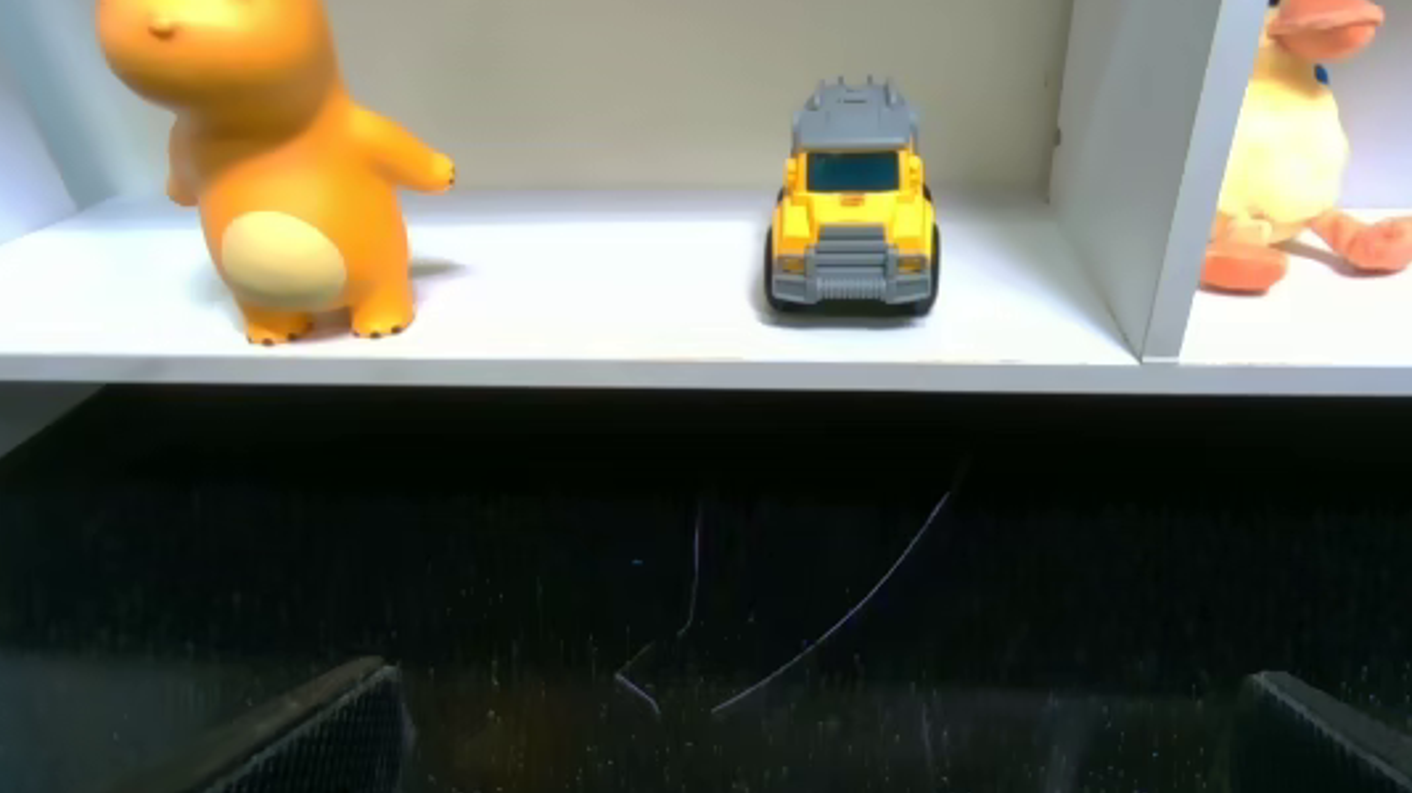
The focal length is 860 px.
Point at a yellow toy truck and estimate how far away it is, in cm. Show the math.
Location: (850, 239)
Opposite edges: (780, 194), (930, 197)
Size in pixels = sqrt((930 - 780)**2 + (197 - 194)**2) = 150 px
Real size ~ 5.3 cm
Depth = focal length * real size / size in pixels = 860 * 5.3 / 150 = 30.4 cm
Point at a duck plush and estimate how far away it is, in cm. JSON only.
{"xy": [1278, 194], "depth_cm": 33.7}
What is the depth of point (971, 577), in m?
0.342
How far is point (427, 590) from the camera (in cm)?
34.5
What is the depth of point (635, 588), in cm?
34.3
